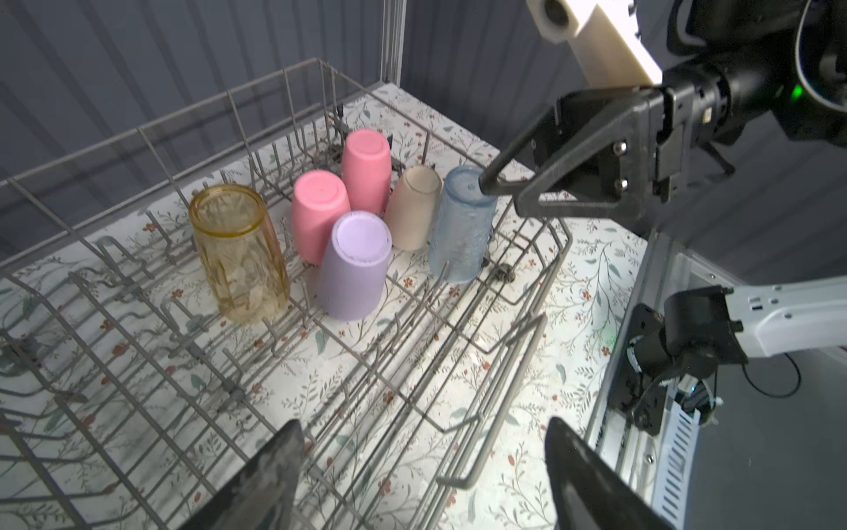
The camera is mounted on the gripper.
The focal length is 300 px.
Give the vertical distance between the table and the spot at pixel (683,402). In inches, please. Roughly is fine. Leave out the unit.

0

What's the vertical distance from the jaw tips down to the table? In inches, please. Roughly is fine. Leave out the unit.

12

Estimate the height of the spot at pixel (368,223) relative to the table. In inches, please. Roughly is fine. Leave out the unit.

7

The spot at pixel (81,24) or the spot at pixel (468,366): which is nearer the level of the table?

spot at pixel (468,366)

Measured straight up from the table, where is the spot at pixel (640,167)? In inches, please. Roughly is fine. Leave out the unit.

12

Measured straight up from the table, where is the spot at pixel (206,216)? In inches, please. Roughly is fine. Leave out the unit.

7

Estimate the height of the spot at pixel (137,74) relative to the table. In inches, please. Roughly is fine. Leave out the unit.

6

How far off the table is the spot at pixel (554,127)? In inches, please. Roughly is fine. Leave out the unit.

11

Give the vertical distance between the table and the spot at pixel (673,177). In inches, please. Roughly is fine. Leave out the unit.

12

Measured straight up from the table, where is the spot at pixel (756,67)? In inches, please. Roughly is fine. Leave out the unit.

14

